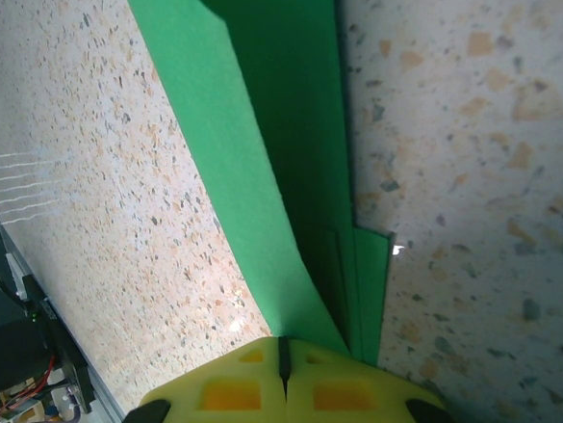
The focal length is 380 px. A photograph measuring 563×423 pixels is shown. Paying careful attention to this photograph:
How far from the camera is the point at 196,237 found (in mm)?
115

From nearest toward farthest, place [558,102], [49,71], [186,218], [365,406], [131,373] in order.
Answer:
[558,102]
[365,406]
[186,218]
[49,71]
[131,373]

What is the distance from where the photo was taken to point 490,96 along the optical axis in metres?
0.047

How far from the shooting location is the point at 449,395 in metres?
0.063

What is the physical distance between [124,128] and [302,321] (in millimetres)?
95

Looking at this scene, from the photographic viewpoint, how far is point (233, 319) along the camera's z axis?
112 millimetres

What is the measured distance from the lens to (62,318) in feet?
1.244

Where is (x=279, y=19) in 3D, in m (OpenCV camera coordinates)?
(0.000, -0.032, 0.064)

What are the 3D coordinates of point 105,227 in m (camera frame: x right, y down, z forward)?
(-0.086, 0.008, 0.183)

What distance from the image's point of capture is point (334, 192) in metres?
0.069

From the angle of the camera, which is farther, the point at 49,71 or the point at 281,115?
the point at 49,71

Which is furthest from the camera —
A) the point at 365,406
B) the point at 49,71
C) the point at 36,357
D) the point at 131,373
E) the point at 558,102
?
the point at 36,357

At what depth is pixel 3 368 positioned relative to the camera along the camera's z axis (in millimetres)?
358

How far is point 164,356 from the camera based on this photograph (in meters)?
0.169

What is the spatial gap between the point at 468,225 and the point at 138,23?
9.8cm

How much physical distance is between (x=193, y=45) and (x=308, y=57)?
3.3 cm

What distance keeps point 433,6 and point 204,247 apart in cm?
8.6

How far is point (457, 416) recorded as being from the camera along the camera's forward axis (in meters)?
0.063

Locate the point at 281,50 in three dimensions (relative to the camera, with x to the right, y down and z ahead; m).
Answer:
(0.000, -0.028, 0.065)

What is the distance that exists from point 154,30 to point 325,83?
57mm

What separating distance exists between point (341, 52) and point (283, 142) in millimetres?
19

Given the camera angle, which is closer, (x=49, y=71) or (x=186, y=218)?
(x=186, y=218)

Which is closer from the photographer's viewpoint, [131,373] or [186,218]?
[186,218]
